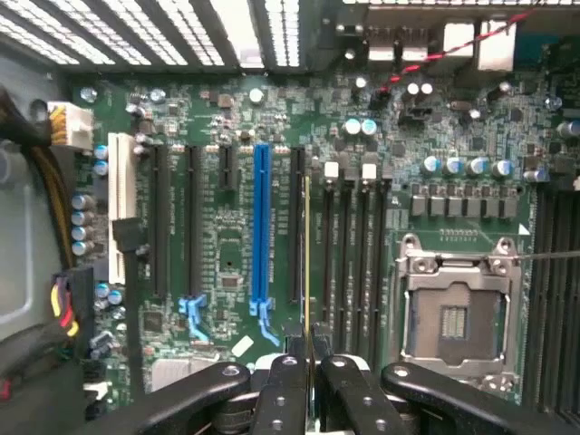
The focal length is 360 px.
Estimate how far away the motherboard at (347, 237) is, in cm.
21.3
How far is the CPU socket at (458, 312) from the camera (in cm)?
21.3
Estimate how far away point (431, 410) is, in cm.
9.3
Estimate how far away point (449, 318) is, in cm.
21.1
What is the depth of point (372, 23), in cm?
18.0
